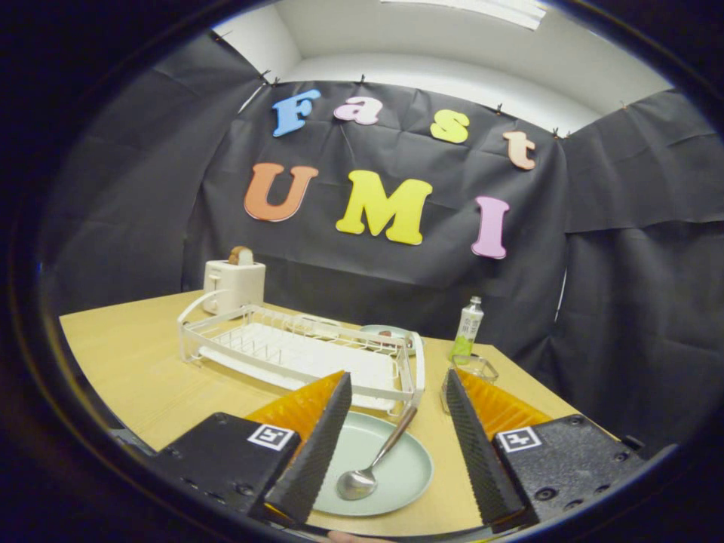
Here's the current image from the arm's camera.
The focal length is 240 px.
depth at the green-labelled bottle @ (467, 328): 55cm
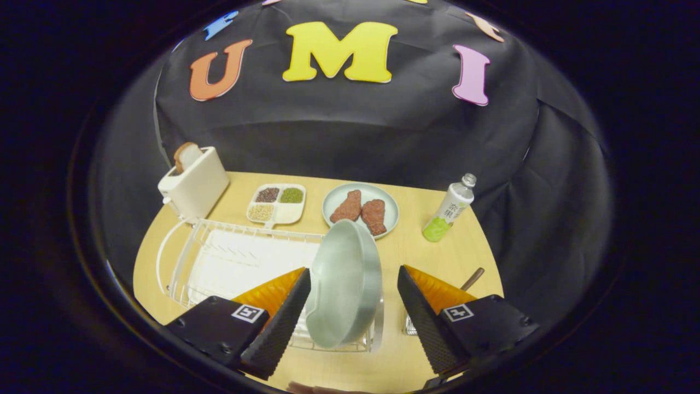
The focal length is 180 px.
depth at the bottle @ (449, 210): 33cm
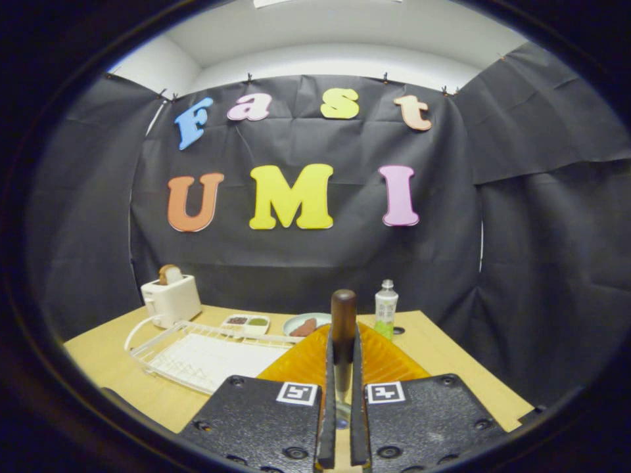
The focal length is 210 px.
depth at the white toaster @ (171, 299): 50cm
